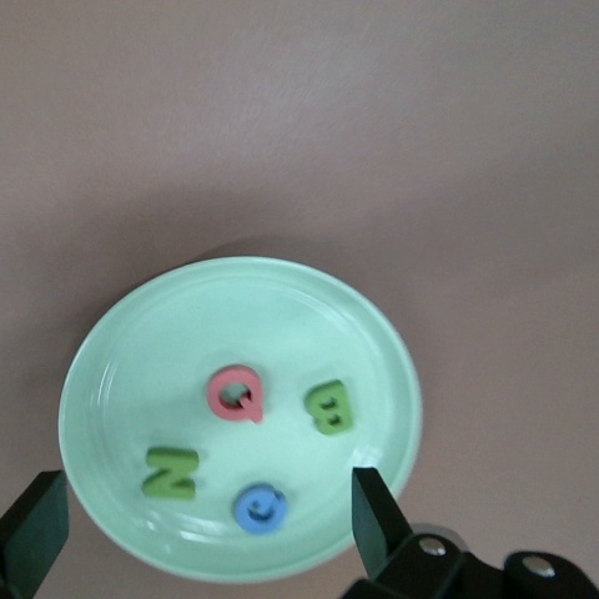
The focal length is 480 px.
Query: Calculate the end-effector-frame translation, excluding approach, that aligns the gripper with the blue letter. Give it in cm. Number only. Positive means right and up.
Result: (2.3, -8.2)
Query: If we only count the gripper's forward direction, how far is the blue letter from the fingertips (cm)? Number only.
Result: 12.3
